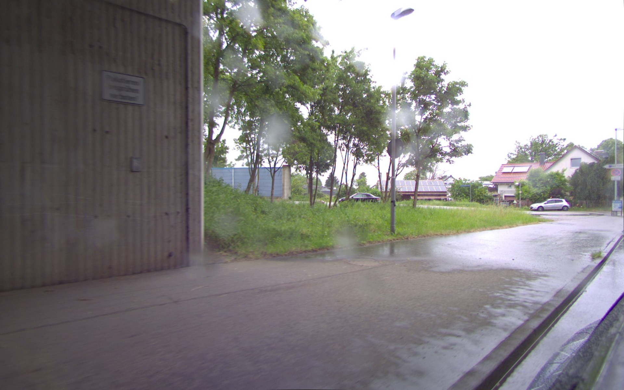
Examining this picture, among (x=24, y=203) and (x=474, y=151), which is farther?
(x=474, y=151)

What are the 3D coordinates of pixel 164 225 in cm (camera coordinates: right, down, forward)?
(-234, 53, 527)

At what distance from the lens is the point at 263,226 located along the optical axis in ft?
26.4

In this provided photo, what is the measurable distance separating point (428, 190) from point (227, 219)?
151ft

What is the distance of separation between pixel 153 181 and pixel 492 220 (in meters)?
14.1

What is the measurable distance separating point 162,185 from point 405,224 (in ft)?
26.4

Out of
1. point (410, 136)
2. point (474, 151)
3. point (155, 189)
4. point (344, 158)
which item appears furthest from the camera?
point (344, 158)

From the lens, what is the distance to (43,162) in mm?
4343

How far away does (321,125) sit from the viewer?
16.6m

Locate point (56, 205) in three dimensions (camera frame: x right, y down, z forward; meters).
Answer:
(-3.45, 0.19, 4.43)

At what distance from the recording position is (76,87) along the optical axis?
15.0 ft

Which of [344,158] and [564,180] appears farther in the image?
[564,180]

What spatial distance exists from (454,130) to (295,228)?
514 inches

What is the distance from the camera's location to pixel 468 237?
9.81 meters

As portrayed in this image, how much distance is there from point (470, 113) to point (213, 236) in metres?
17.1

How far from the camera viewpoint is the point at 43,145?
435 centimetres

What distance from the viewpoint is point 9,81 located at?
4.16 m

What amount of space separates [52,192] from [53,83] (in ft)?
4.74

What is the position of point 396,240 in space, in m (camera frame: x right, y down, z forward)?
(2.44, 1.31, 8.92)

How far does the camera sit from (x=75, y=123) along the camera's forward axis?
4.57 meters

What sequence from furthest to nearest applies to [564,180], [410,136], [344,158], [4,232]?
[564,180]
[344,158]
[410,136]
[4,232]

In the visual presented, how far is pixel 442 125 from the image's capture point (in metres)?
18.1

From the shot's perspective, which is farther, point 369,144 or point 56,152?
point 369,144
